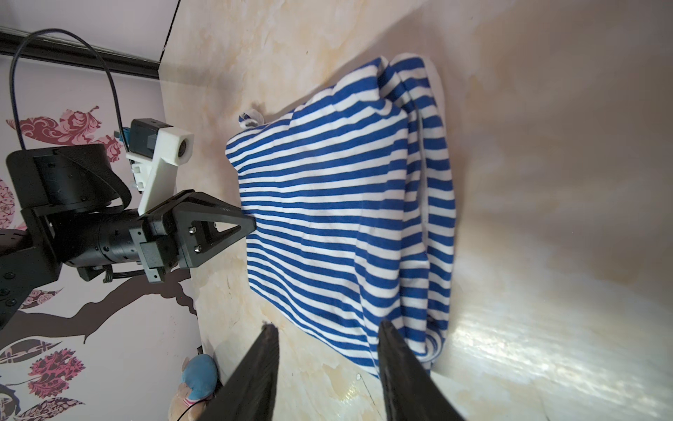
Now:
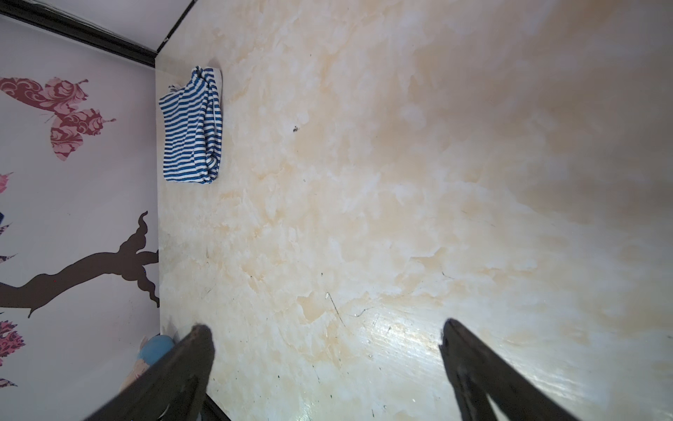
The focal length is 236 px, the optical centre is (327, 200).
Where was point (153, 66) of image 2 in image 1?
[157, 78]
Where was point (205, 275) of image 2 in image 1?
[229, 305]
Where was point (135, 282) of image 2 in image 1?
[173, 299]
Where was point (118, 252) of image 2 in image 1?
hidden
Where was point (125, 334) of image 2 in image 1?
[171, 348]
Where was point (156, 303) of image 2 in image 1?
[195, 316]
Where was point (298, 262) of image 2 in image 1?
hidden
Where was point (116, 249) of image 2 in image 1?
hidden
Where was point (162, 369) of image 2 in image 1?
on the gripper
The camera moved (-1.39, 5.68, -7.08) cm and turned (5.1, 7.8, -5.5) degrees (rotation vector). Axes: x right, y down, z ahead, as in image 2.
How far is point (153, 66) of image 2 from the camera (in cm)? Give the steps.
Same point in image 1: (157, 78)
Lens distortion: small, but non-square pixels can throw off triangulation
Depth ≈ 67.0 cm
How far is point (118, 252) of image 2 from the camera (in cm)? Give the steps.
Same point in image 1: hidden, so can't triangulate
Depth ≈ 61.1 cm
